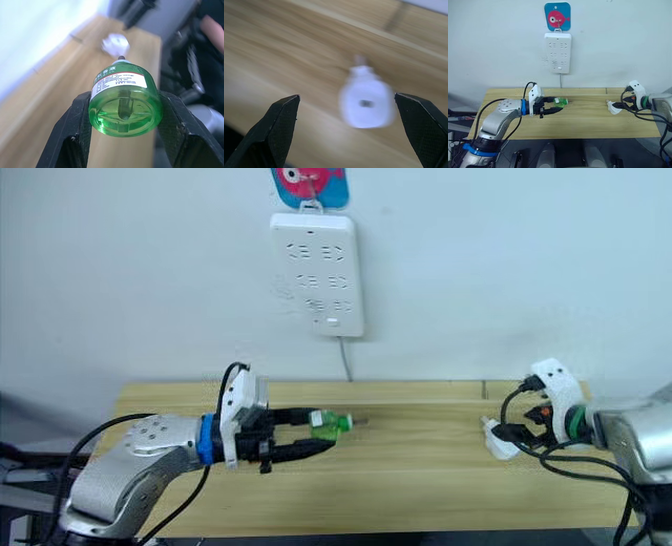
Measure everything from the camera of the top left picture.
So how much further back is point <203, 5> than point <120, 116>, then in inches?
29.9
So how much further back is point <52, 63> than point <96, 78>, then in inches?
9.3
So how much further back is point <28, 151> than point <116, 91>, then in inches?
5.2
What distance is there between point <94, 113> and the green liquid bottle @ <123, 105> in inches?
0.7
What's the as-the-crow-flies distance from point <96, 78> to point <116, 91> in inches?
1.0
